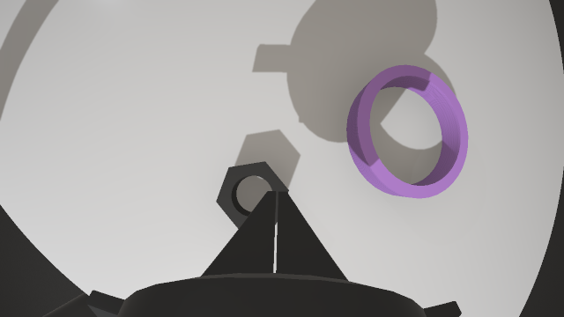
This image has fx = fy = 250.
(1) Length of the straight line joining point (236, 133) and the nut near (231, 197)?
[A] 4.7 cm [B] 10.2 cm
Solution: [A]
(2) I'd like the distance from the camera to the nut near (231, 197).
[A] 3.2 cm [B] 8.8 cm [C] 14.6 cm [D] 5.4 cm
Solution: [C]
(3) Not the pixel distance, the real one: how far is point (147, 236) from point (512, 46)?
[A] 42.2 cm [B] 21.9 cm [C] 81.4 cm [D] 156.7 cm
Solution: [A]
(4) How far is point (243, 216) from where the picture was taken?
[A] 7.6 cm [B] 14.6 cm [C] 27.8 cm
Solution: [B]
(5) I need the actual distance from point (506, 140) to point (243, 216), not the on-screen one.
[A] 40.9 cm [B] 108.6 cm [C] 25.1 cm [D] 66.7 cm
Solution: [C]
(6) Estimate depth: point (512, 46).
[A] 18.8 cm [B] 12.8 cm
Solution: [A]
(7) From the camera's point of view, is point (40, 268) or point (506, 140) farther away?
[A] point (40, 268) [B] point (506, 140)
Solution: [A]
